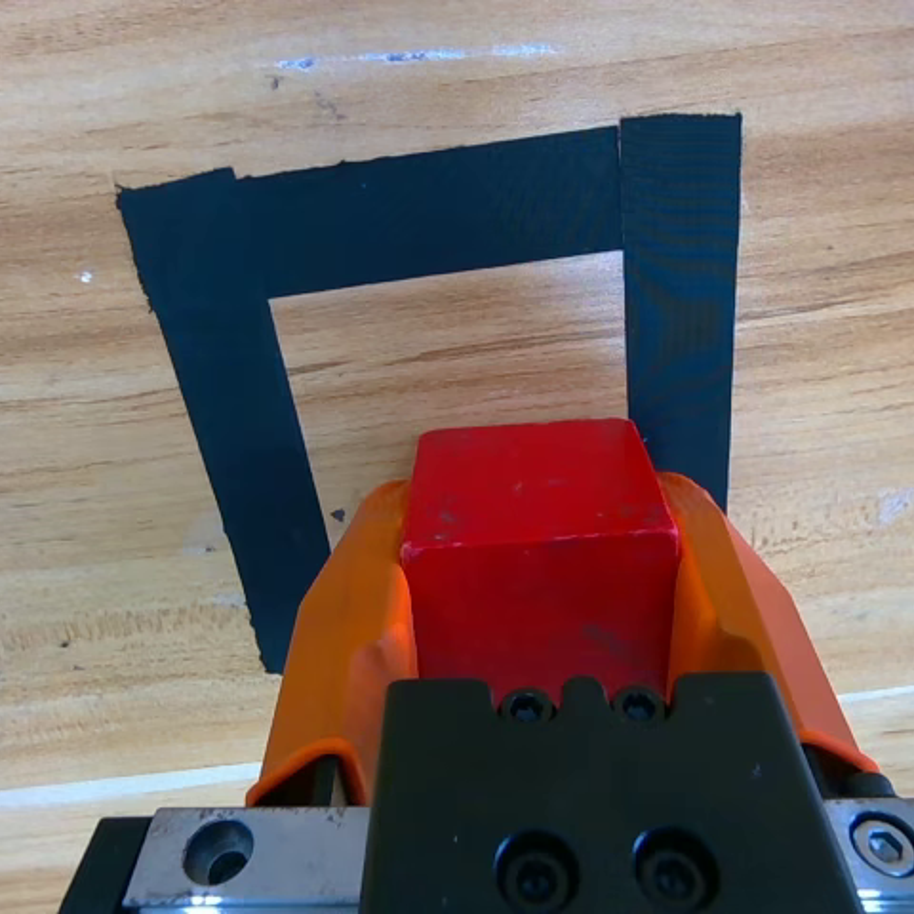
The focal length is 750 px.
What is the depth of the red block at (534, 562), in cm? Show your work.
Real span: about 4.1 cm
Opposite edges: (405, 571), (678, 553)
Span in the image = sqrt((678 - 405)^2 + (571 - 553)^2) = 274 px
Depth = focal length * real span / span in the image = 750 * 4.1 / 274 = 11.2 cm
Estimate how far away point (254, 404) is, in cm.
13.9
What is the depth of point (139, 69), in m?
0.11
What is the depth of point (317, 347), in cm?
13.5
